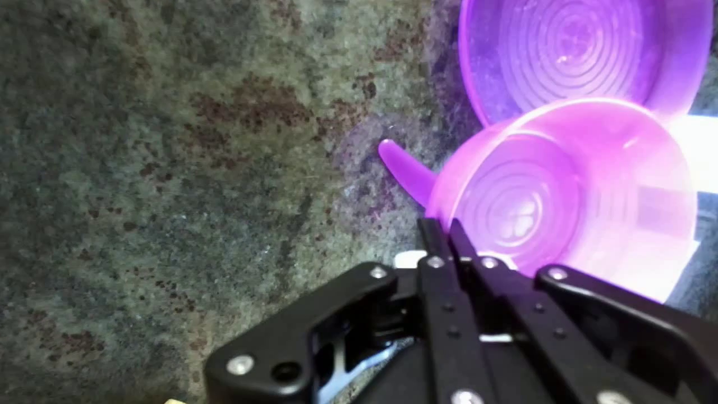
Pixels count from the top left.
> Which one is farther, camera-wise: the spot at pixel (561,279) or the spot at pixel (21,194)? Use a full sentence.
Ranking the spot at pixel (561,279) and the spot at pixel (21,194) by depth, the farther comes out as the spot at pixel (21,194).
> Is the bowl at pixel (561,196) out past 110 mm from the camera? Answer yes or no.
yes
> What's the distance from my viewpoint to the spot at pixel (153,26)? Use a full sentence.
The image puts the spot at pixel (153,26) at a depth of 204 mm.
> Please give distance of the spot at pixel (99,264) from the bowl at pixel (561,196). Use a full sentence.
The straight-line distance between the spot at pixel (99,264) and the bowl at pixel (561,196) is 242 mm.
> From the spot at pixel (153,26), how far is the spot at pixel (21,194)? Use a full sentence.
A straight line from the spot at pixel (153,26) to the spot at pixel (21,194) would be 105 mm long.
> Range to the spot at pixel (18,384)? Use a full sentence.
The image puts the spot at pixel (18,384) at a depth of 216 mm.
